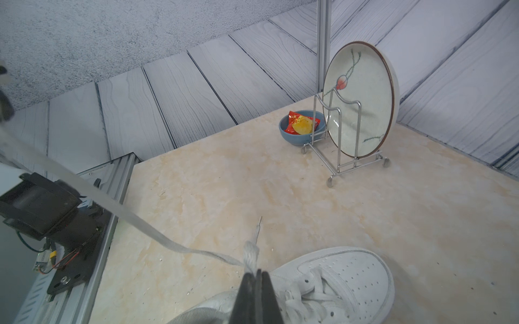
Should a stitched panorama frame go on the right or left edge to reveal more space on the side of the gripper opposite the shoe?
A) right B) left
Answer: B
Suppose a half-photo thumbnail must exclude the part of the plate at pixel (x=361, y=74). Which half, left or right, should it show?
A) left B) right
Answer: A
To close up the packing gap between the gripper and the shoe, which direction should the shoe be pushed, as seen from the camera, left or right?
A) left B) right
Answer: A
